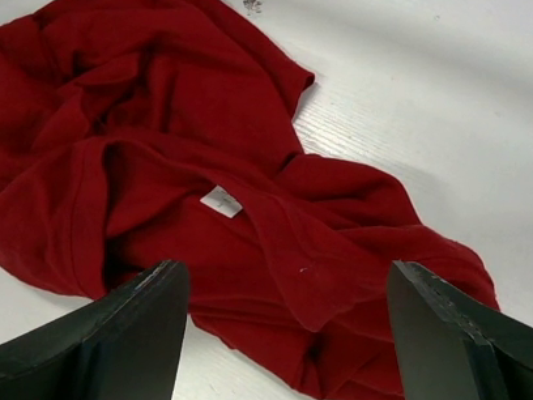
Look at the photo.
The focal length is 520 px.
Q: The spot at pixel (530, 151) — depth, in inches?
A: That's 13.3 in.
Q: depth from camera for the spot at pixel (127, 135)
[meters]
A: I'd say 0.334 m.
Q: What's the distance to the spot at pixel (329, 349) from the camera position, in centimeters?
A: Its depth is about 30.4 cm.
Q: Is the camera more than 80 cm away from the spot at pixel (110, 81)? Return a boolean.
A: false
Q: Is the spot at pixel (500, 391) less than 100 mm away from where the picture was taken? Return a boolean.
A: true
